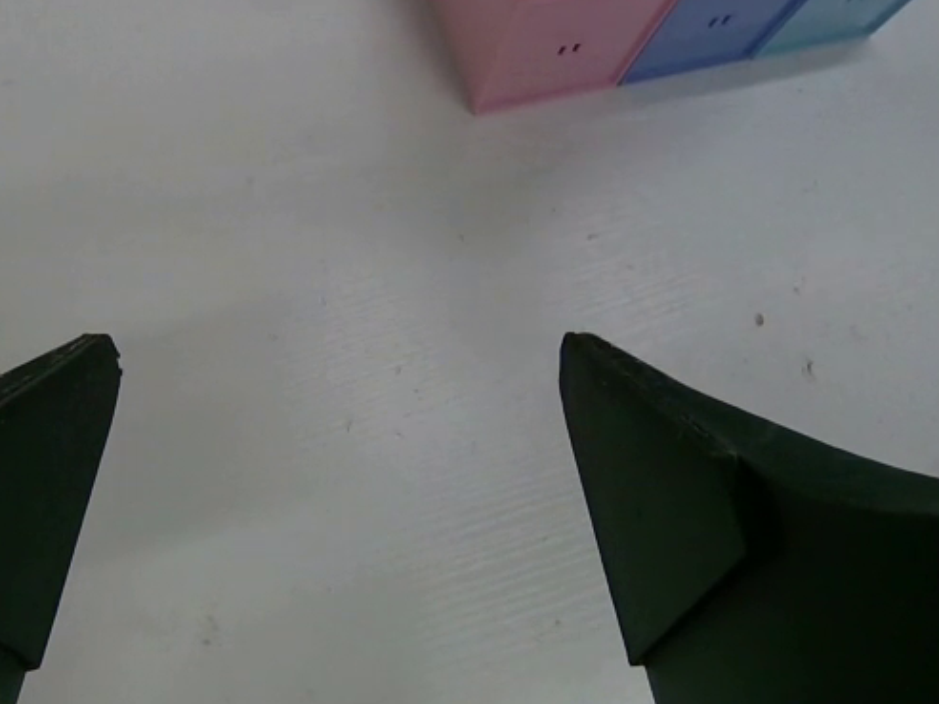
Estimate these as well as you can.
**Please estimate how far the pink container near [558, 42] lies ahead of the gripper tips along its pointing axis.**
It's 18.3 cm.

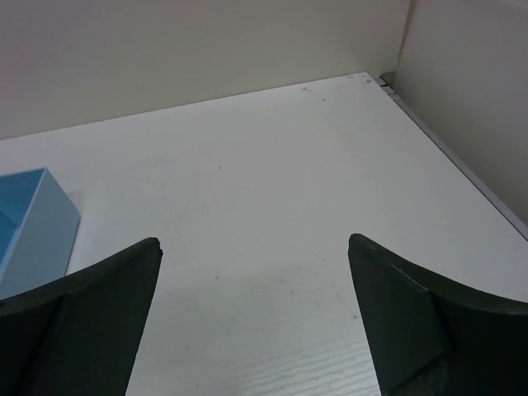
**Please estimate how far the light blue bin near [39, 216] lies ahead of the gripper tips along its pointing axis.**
It's 9.4 cm.

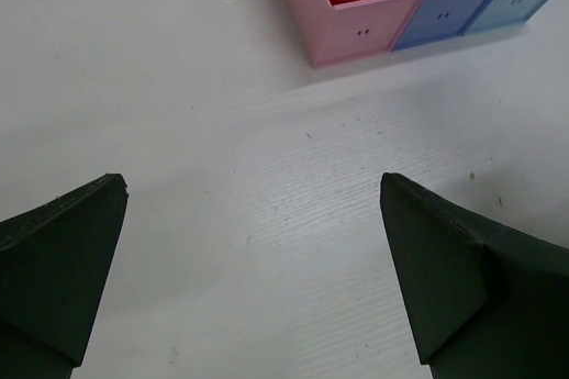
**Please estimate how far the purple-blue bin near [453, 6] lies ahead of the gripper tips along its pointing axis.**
It's 21.2 cm.

